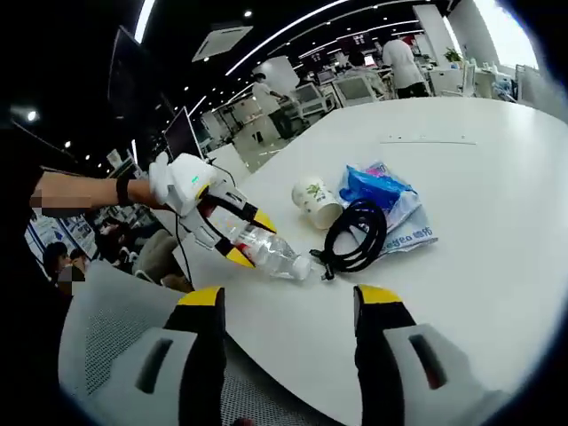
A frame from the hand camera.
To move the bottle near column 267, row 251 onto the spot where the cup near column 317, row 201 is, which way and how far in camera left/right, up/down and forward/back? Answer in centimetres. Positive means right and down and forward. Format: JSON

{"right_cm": 7.4, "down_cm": -6.9, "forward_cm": 4.1}

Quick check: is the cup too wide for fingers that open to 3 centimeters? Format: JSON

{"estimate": true}

